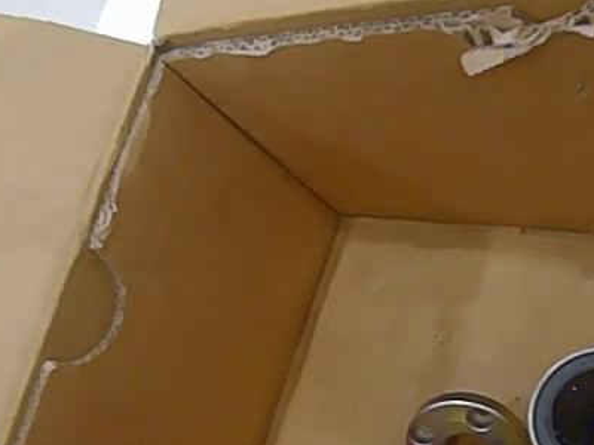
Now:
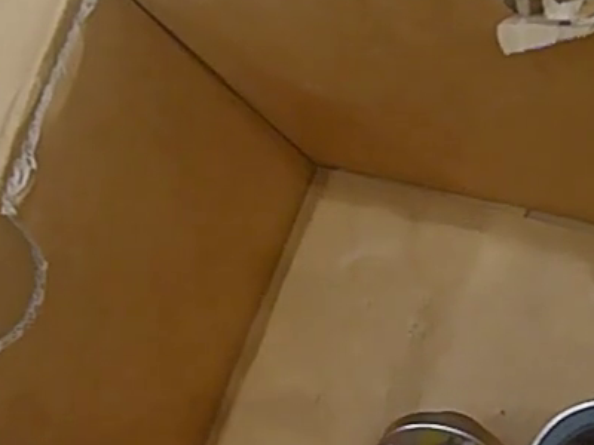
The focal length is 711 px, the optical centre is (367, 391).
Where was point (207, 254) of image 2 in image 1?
[253, 288]
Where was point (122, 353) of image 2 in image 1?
[186, 371]
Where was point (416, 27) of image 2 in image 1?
[404, 70]
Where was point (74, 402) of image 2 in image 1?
[148, 410]
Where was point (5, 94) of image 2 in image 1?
[92, 157]
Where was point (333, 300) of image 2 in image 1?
[363, 324]
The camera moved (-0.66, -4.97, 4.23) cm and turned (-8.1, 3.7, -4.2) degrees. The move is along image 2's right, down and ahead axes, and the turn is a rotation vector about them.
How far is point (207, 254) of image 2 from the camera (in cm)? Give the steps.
Same point in image 1: (253, 288)
Lens distortion: small
Corrected for the turn = (253, 288) rotated by (8.1, -3.7, 4.2) degrees = (213, 170)
Parallax in y = 170 - 254 = -84 px
Pixels from centre = 170 - 391 = -221 px
Depth = (focal length * move down - pixels from centre * move ahead) / parallax = (711 * (-4.97) - (-221) * 4.23) / (-84) = (-3533.67 - (-934.83)) / (-84) = -2598.84 / (-84) = 30.9 cm
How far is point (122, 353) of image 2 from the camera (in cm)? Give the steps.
Same point in image 1: (186, 371)
Lens distortion: small
Corrected for the turn = (186, 371) rotated by (8.1, -3.7, 4.2) degrees = (139, 253)
Parallax in y = 253 - 353 = -100 px
Pixels from centre = 253 - 391 = -138 px
Depth = (focal length * move down - pixels from centre * move ahead) / parallax = (711 * (-4.97) - (-138) * 4.23) / (-100) = (-3533.67 - (-583.74)) / (-100) = -2949.93 / (-100) = 29.5 cm
